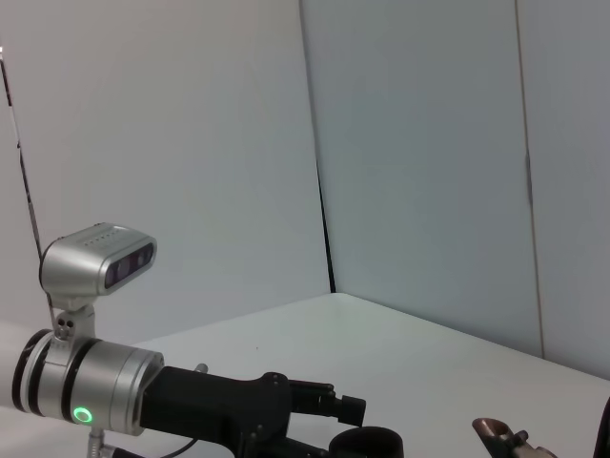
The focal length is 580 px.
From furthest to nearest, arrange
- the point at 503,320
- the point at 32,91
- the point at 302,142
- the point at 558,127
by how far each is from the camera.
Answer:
the point at 302,142 → the point at 32,91 → the point at 503,320 → the point at 558,127

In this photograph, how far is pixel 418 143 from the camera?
69.5 centimetres

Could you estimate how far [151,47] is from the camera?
0.765m

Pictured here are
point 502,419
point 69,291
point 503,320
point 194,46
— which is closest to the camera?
point 69,291

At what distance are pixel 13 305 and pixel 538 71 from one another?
644 millimetres

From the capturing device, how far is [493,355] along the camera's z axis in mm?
605

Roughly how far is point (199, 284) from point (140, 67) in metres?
0.305

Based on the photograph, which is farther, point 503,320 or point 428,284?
point 428,284

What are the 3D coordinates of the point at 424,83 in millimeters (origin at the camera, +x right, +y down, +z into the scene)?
(130, -169, 667)

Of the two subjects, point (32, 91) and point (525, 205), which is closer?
point (525, 205)

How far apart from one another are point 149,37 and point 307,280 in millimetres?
417

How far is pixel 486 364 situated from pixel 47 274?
1.411 feet

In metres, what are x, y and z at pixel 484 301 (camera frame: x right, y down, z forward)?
(0.194, 0.079, 0.648)

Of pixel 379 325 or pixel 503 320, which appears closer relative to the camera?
pixel 503 320

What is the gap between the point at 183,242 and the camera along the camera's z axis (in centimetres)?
80.8

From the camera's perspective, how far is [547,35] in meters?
0.520

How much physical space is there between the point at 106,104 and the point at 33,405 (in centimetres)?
49.0

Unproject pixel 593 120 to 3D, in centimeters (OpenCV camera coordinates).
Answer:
(24.0, -9.4, 49.8)

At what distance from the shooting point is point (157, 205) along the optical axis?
0.786m

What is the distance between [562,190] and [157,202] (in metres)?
0.506

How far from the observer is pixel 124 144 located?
0.758 meters

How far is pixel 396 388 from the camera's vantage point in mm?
550

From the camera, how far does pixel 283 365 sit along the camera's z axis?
2.106ft
